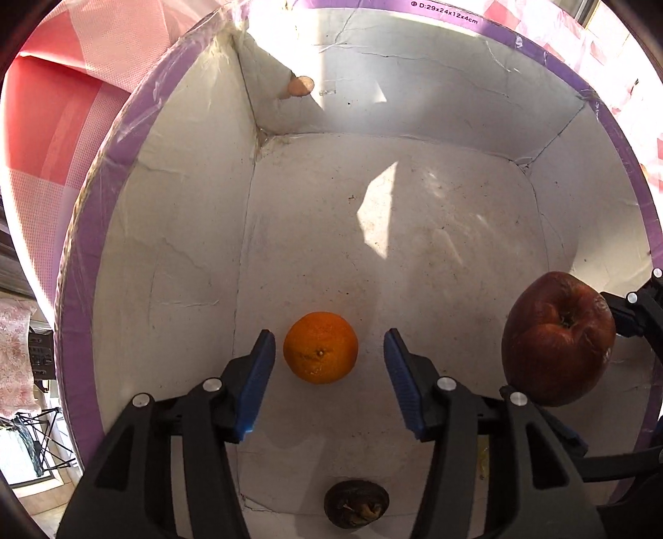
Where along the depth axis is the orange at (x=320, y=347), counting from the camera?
Depth: 0.119 m.
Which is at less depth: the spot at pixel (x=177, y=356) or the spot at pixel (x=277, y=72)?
Should be the spot at pixel (x=177, y=356).
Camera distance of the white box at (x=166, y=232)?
Approximately 0.083 m.
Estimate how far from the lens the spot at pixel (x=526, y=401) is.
Maybe 0.059 m.
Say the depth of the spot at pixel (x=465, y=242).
Its depth is about 0.160 m.
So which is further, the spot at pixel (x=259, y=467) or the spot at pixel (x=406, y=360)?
The spot at pixel (x=259, y=467) is farther.
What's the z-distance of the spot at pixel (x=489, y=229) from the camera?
Roughly 0.162 m.
